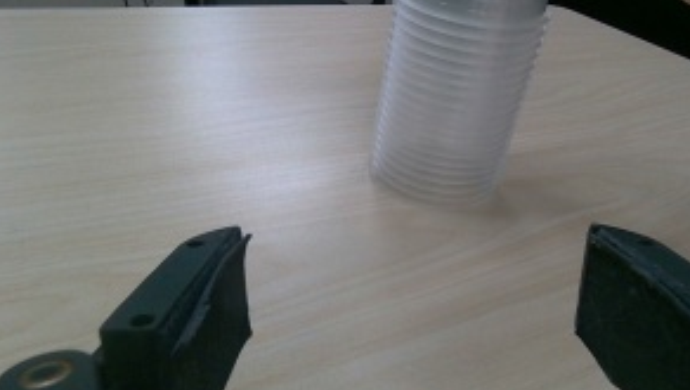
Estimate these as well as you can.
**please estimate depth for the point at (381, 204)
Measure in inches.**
10.1

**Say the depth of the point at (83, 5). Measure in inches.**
54.9

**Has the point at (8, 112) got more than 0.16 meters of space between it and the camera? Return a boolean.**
true

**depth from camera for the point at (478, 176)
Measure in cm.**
25.1

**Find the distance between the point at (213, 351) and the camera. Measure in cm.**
8.1

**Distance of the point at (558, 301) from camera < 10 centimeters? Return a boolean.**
false

